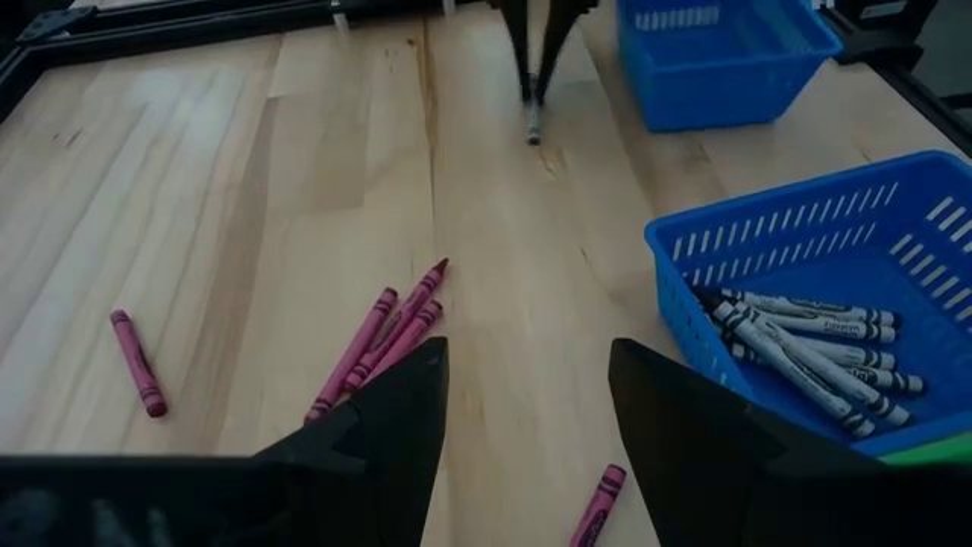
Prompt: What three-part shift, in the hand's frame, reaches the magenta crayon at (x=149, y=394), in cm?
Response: left 18.6cm / down 8.7cm / forward 11.8cm

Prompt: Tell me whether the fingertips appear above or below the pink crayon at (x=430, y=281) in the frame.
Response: below

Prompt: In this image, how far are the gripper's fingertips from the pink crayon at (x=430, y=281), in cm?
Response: 17.3cm

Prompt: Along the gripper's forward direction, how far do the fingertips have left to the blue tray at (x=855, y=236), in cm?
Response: 15.0cm

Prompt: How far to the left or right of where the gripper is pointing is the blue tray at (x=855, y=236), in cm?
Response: right 18.0cm

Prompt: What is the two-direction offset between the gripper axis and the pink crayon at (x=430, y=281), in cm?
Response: left 4.4cm / down 4.1cm

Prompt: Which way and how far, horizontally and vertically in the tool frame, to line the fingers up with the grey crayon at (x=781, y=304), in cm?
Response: right 13.2cm / down 3.8cm

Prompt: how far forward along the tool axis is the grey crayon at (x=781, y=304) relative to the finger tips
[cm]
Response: 12.3cm

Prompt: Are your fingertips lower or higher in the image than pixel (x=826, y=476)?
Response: higher

